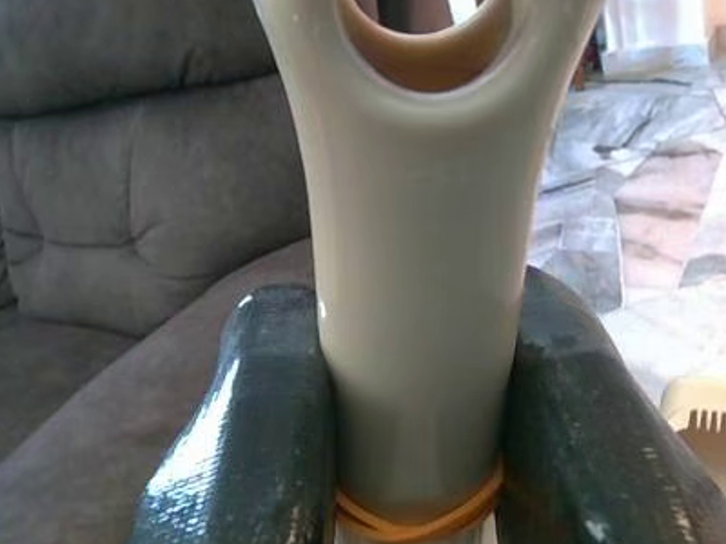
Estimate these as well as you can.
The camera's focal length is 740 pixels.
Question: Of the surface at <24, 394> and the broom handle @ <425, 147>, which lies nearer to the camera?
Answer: broom handle @ <425, 147>

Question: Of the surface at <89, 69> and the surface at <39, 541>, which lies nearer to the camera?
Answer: surface at <39, 541>

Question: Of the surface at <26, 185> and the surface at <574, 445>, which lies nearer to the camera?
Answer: surface at <574, 445>

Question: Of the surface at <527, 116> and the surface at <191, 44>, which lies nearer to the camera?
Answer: surface at <527, 116>

